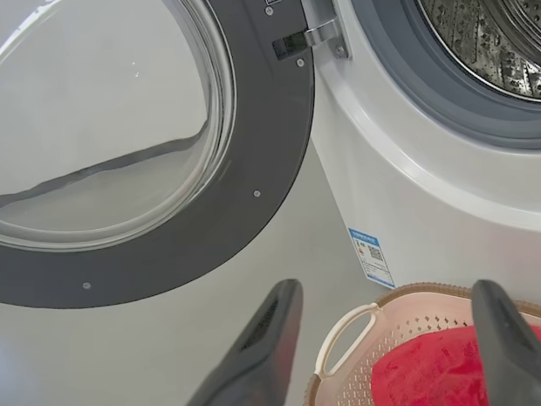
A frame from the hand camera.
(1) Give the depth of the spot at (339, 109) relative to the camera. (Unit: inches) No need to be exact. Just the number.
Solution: 19
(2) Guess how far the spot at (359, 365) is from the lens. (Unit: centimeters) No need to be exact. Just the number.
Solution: 45
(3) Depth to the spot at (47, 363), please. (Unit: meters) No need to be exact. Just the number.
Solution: 0.89
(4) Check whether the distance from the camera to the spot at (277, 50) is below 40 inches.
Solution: Yes
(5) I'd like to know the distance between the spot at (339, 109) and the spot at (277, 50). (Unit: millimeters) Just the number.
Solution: 97
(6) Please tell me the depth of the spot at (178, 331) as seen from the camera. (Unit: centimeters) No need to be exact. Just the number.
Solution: 81
